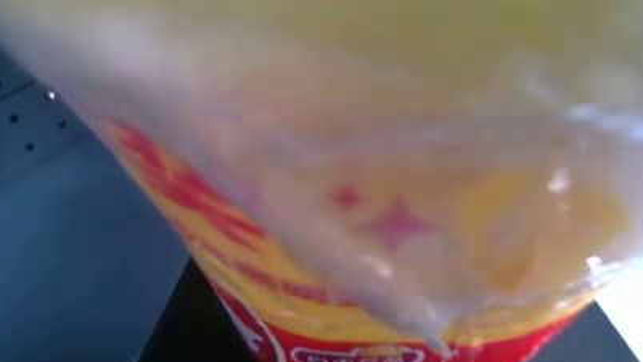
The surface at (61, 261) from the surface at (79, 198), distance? That's roughly 4.5 cm.
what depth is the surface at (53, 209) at The depth is 31.7 cm.
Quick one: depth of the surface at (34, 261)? Around 29.4 cm.
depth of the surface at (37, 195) The depth is 32.3 cm.
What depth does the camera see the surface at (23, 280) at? 28.6 cm from the camera.
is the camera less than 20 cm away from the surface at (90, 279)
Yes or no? No
